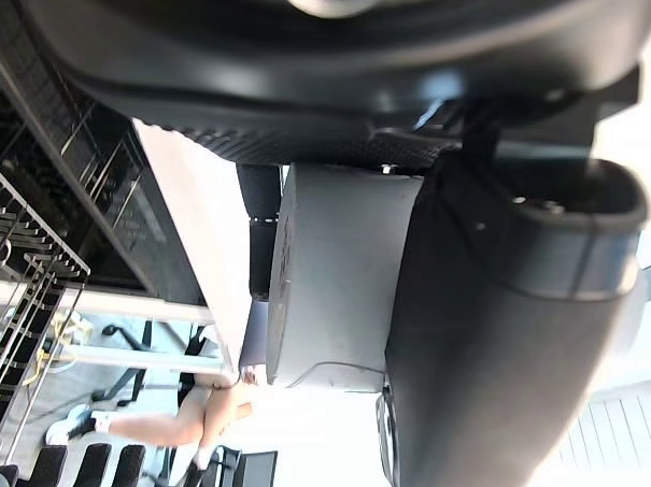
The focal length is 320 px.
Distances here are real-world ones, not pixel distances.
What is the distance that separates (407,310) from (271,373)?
0.044m

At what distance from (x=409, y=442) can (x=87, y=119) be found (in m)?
0.345

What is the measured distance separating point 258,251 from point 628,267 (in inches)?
4.58

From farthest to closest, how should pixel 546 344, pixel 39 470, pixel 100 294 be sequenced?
pixel 100 294
pixel 39 470
pixel 546 344

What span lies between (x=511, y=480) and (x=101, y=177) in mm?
413

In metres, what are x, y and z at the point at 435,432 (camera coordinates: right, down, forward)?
(0.021, 0.036, 0.058)

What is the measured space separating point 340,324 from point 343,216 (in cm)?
2.6

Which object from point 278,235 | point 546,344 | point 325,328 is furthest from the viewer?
point 278,235

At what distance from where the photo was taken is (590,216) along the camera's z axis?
3.9 cm

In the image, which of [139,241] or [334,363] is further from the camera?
[139,241]

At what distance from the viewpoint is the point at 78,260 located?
532 mm

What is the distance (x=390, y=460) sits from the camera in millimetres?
71

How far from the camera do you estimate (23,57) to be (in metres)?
0.242

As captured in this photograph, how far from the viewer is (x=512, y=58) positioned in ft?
0.135

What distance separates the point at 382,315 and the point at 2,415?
64.6 centimetres

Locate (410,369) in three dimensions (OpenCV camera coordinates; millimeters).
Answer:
(17, 26, 63)

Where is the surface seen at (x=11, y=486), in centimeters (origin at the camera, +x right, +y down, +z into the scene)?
(-19.3, 14.9, 18.8)

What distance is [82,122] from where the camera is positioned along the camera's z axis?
29.0 centimetres

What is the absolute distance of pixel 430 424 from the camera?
5.8cm

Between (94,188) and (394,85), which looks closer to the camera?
(394,85)

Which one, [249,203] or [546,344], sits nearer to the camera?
[546,344]

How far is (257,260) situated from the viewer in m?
0.136

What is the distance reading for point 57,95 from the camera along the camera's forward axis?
26.7 centimetres
